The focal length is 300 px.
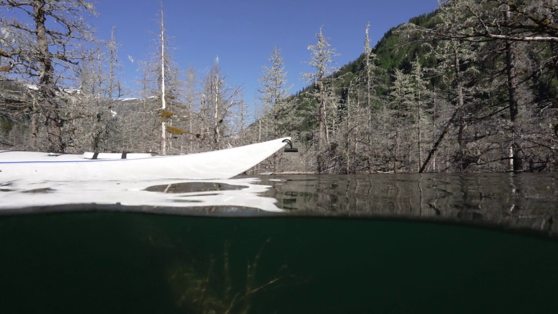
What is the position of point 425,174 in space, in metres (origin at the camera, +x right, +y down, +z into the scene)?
(4.98, 0.60, 10.13)

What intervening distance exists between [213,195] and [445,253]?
4.99m

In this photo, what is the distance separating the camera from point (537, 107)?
1044 cm

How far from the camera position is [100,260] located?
7.04 meters

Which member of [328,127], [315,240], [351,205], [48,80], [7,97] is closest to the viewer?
[351,205]

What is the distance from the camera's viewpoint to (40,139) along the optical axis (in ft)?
51.0

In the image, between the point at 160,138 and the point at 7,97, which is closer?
the point at 7,97

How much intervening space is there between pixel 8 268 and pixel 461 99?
70.4 ft

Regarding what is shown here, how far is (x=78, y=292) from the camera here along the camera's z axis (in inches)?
225

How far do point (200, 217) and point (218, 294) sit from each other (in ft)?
4.40

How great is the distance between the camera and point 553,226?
13.0 ft

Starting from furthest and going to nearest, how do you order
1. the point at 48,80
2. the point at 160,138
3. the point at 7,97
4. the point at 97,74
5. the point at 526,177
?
the point at 97,74 → the point at 160,138 → the point at 48,80 → the point at 7,97 → the point at 526,177

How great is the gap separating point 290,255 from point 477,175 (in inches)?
251

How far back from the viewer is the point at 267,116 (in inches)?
1320

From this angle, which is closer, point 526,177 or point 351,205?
point 351,205

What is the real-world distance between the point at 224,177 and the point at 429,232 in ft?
15.2

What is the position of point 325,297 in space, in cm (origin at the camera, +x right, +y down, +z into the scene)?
(97, 290, 607)

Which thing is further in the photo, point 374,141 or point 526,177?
point 374,141

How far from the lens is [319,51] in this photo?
2627cm

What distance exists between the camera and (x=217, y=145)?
18.3 meters

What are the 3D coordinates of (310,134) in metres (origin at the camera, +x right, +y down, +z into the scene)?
(2.50, -1.81, 23.87)

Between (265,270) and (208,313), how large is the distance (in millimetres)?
2203

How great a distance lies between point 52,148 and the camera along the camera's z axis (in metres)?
12.2
